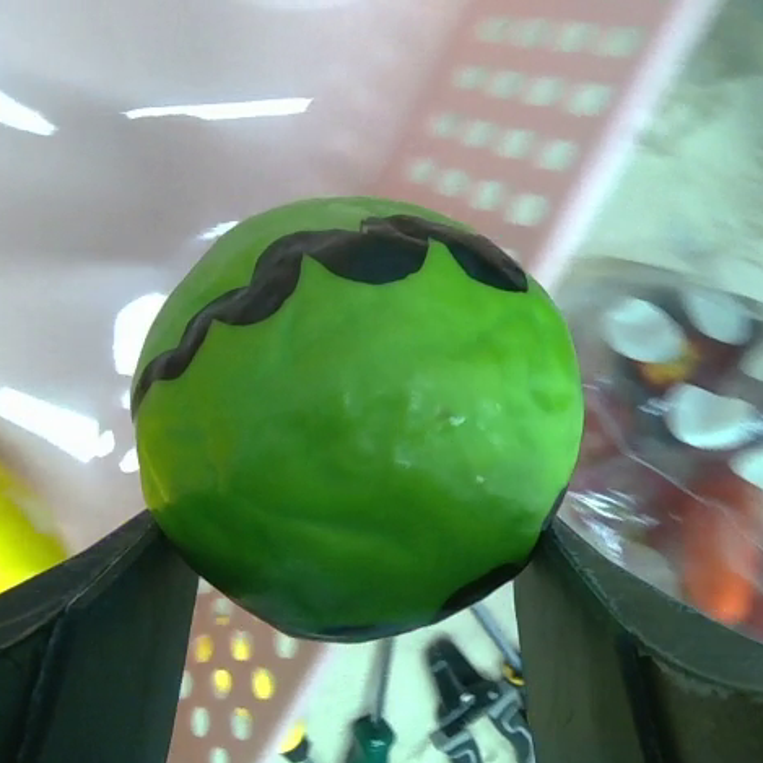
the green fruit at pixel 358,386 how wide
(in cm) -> about 6.8 cm
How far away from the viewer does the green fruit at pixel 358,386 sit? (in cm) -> about 9.5 cm
